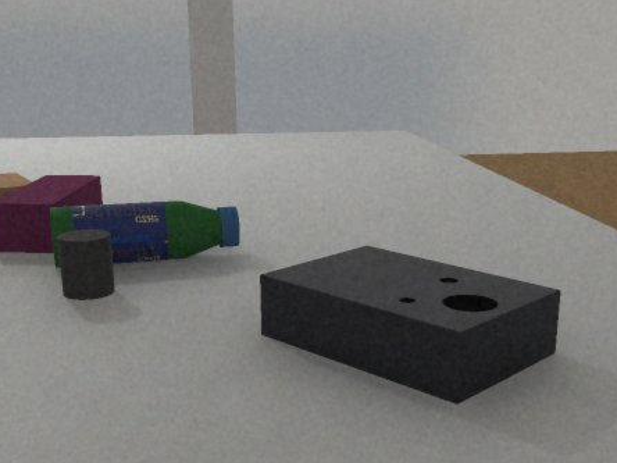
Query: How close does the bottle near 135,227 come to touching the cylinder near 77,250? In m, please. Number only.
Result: 0.03
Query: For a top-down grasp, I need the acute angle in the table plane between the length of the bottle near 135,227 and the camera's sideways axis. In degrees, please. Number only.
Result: 15
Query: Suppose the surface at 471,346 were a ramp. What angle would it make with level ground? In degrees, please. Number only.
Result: 90
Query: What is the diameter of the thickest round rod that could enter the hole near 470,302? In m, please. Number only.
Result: 0.03
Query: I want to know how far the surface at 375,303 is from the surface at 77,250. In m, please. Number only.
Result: 0.22
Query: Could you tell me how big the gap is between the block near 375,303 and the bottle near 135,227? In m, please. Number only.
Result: 0.13
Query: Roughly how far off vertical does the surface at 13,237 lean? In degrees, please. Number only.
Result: 0
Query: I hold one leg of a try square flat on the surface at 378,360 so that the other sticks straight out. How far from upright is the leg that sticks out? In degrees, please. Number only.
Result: 90
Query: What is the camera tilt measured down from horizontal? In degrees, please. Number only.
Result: 13
